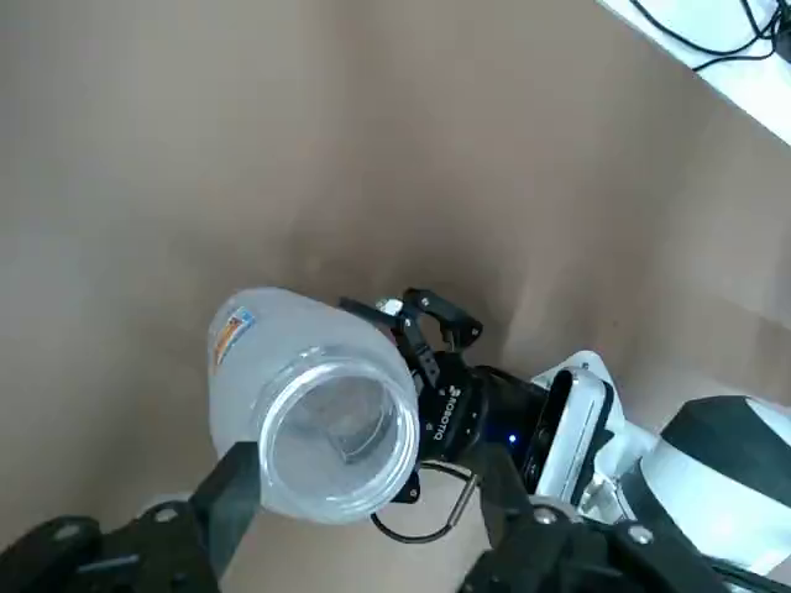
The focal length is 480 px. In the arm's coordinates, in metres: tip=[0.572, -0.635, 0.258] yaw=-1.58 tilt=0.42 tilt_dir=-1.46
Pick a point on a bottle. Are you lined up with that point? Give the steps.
Bottle: pixel (309, 382)
Going straight down, the gripper lands at: (343, 427)
Offset right in the image ≈ -0.016 m
Offset up in the image ≈ 0.022 m
Image right, in the arm's axes = (cos(yaw), sin(yaw)) = (cos(-1.58), sin(-1.58)) = (-0.009, -1.000)
Image up, in the arm's axes = (-sin(yaw), cos(yaw)) = (1.000, -0.009)
Move = offset right × image right + offset up × image up = -0.016 × (-0.009, -1.000) + 0.022 × (1.000, -0.009) = (0.022, 0.016) m
Target = tip + move = (0.572, -0.635) + (0.022, 0.016) = (0.594, -0.619) m
Length of the move = √(0.022² + 0.016²) = 0.027 m
Lined up (within 0.02 m)? 0.027 ≥ 0.02, so no
